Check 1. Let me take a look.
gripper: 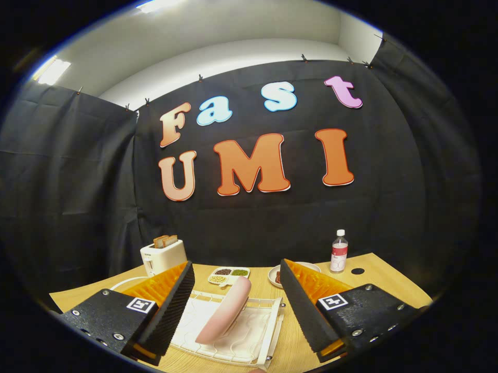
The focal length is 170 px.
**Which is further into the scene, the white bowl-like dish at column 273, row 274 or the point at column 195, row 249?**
the point at column 195, row 249

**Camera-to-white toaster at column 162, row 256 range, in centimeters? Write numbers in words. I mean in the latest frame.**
fifty centimetres

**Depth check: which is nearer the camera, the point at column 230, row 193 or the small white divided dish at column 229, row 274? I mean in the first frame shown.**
the small white divided dish at column 229, row 274

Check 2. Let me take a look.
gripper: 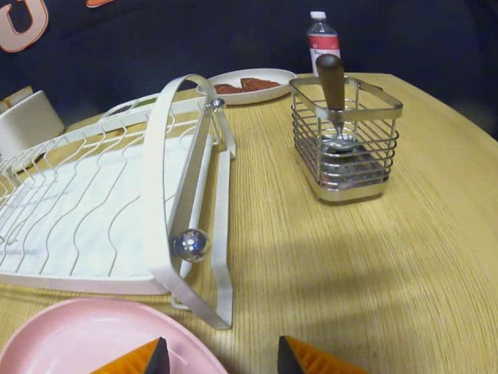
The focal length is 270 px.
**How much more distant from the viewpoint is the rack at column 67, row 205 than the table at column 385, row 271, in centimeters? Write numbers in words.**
twelve centimetres

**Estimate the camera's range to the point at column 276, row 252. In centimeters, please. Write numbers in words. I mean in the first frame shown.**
seventy centimetres

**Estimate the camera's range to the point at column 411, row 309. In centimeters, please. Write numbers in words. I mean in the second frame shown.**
fourteen centimetres

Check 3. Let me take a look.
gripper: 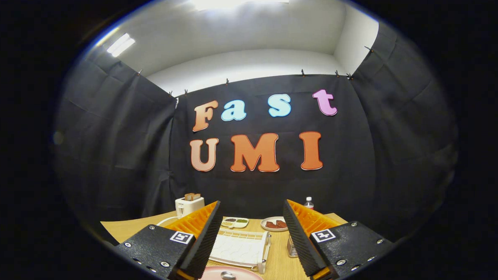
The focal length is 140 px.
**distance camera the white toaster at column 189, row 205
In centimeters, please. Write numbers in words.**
fifty-nine centimetres

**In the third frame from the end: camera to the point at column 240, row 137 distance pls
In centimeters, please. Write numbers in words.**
eighty-one centimetres

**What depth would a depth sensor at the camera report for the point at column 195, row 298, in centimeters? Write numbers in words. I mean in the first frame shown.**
thirty-eight centimetres

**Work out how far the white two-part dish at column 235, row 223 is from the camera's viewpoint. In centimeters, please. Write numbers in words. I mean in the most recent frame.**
sixty-three centimetres

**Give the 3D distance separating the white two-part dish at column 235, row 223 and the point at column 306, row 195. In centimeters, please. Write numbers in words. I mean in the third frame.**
forty-eight centimetres

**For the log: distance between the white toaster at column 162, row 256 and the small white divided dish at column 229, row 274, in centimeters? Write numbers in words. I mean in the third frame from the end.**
twenty-six centimetres

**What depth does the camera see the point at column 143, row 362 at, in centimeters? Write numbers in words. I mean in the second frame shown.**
nine centimetres

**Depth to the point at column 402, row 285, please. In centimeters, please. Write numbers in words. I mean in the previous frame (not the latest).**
sixteen centimetres

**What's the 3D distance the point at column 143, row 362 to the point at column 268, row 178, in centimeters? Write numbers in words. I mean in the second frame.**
twenty-two centimetres

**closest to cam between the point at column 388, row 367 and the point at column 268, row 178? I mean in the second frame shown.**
the point at column 388, row 367

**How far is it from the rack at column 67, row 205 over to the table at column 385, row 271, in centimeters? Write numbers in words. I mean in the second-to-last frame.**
thirty-five centimetres

